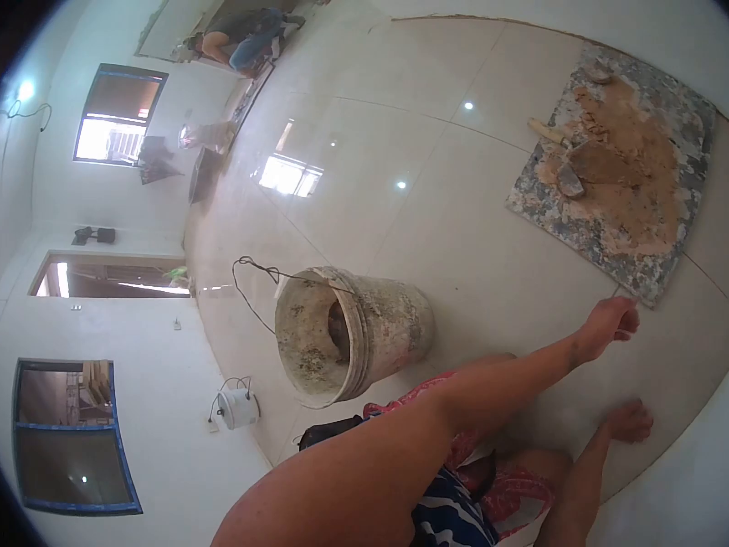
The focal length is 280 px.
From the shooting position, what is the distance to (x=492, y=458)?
445 millimetres

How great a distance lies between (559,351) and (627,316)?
0.522ft

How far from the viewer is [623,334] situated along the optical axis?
316 millimetres

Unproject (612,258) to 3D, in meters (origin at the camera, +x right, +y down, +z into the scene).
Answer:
(0.507, -0.036, 0.409)

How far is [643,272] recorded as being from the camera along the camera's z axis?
35.3cm

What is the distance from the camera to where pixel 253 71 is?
1.959m

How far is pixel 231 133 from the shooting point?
2085 millimetres

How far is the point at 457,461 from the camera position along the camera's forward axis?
0.409m

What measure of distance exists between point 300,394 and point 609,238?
2.482 feet

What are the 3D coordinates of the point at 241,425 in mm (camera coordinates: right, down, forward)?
(-743, 871, 1356)

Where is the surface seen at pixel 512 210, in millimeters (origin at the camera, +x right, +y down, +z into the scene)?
(341, -151, 577)

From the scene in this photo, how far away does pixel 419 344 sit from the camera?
0.665m

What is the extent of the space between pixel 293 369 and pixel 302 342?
0.277ft

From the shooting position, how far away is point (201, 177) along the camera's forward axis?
2186mm

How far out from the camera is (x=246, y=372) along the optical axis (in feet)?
5.212
